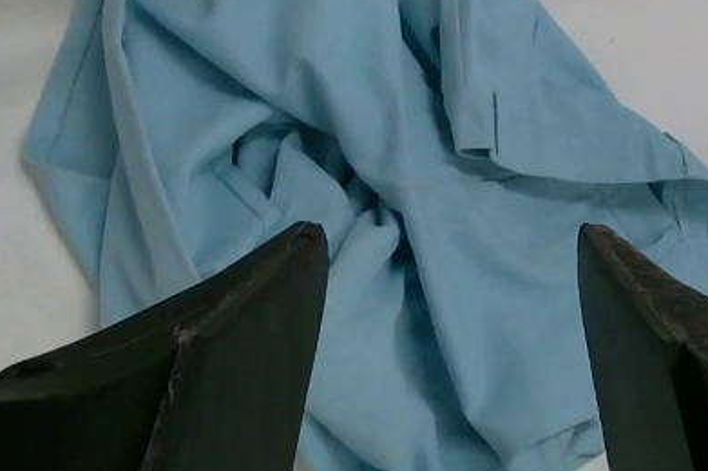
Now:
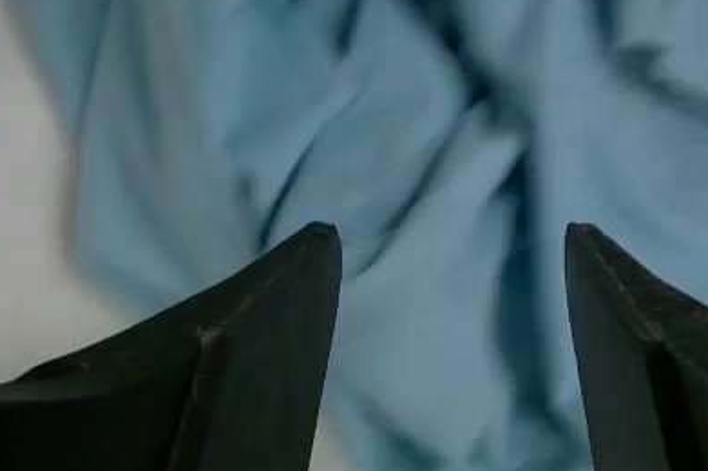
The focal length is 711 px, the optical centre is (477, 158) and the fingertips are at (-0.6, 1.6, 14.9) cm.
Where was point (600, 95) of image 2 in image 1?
[455, 189]
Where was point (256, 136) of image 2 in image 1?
[214, 253]
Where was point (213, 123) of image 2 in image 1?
[185, 248]
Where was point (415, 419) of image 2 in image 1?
[360, 438]
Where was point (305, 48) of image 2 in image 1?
[241, 194]
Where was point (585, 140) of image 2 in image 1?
[448, 221]
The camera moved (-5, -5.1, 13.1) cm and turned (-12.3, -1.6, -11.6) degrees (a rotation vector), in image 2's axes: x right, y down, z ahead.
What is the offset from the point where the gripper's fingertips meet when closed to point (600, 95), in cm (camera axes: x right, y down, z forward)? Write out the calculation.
In image 1: (455, 189)
Lens distortion: small
With the camera's turn undone = (455, 189) rotated by (12.3, 1.6, 11.6) degrees = (484, 33)
Parallax in x = 484 - 600 = -116 px
Pixels from centre = 484 - 477 = 7 px
Depth = (focal length × move right - pixels from centre × move ahead) / parallax = (711 × (-5) - 7 × 13.1) / (-116) = (-3555 - 91.7) / (-116) = -3646.7 / (-116) = 31.4 cm
Right of the camera = (x - centre x) × depth / focal length = (600 - 477) × 31.4 / 711 = 5.4 cm
Down from the camera = (y - centre y) × depth / focal length = (95 - 158) × 31.4 / 711 = -2.8 cm
Offset = (right, down, depth) - fingertips = (5.4, -2.8, 31.4) - (-0.6, 1.6, 14.9) = (6.0, -4.4, 16.5) cm
Is that point where the fingertips would close? no
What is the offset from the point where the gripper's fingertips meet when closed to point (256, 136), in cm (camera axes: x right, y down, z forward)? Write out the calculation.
In image 1: (214, 253)
Lens distortion: small
With the camera's turn undone = (214, 253) rotated by (12.3, 1.6, 11.6) degrees = (238, 48)
Parallax in y = 48 - 136 = -88 px
Pixels from centre = 48 - 158 = -110 px
Depth = (focal length × move down - pixels from centre × move ahead) / parallax = (711 × (-5.1) - (-110) × 13.1) / (-88) = (-3626.1 - (-1441)) / (-88) = -2185.1 / (-88) = 24.8 cm
Right of the camera = (x - centre x) × depth / focal length = (256 - 477) × 24.8 / 711 = -7.7 cm
Down from the camera = (y - centre y) × depth / focal length = (136 - 158) × 24.8 / 711 = -0.8 cm
Offset = (right, down, depth) - fingertips = (-7.7, -0.8, 24.8) - (-0.6, 1.6, 14.9) = (-7.1, -2.4, 9.9) cm
Is that point where the fingertips would close? no
